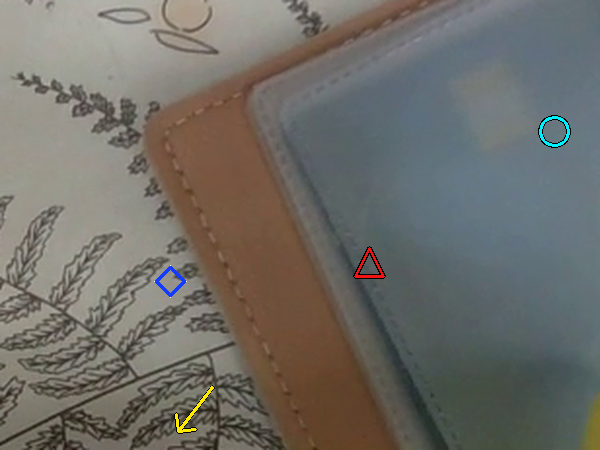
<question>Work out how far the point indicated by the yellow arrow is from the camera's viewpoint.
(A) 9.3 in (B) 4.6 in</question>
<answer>(B)</answer>
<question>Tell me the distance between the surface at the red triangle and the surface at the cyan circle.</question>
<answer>1.3 in.</answer>
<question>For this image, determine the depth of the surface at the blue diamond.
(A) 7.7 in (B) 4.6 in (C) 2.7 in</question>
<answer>(B)</answer>
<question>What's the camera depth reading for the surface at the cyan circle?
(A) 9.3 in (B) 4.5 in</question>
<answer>(B)</answer>
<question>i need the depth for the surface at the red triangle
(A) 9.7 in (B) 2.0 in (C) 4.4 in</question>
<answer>(C)</answer>
